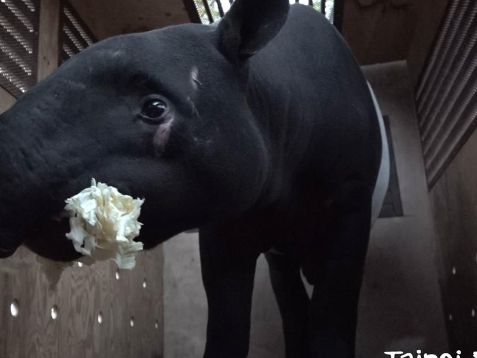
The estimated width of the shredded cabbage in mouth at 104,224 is 0.12 m.
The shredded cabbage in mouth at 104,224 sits 1.32 m from the camera.
